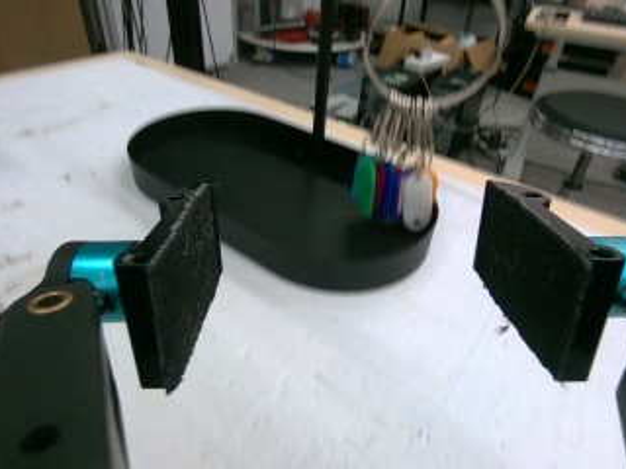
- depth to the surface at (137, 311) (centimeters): 7.5
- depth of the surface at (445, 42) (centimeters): 231.9
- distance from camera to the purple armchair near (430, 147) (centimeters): not visible
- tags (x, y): (394, 192)
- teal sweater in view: NO
